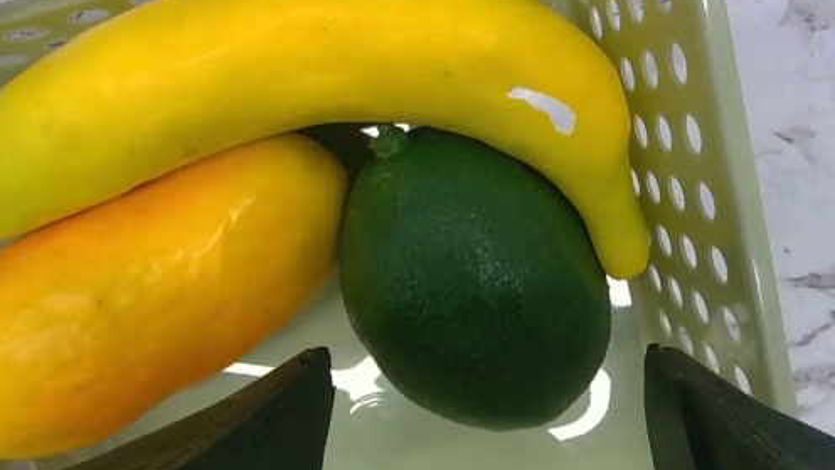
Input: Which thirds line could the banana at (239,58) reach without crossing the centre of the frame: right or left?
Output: Left
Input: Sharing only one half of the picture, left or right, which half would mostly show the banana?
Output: Left
